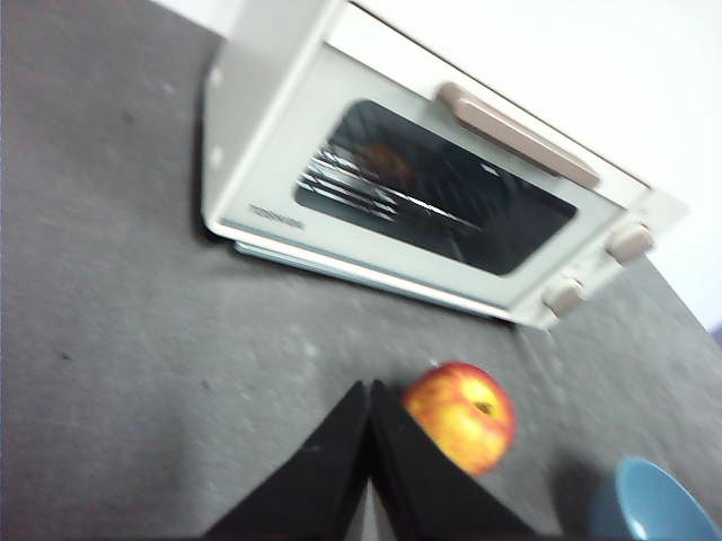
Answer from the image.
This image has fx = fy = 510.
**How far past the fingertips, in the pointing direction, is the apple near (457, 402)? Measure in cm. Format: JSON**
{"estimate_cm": 16.8}

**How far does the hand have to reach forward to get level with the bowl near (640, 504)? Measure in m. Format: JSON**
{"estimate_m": 0.226}

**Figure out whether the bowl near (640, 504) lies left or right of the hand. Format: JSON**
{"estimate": "right"}

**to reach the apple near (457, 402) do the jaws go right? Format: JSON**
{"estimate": true}

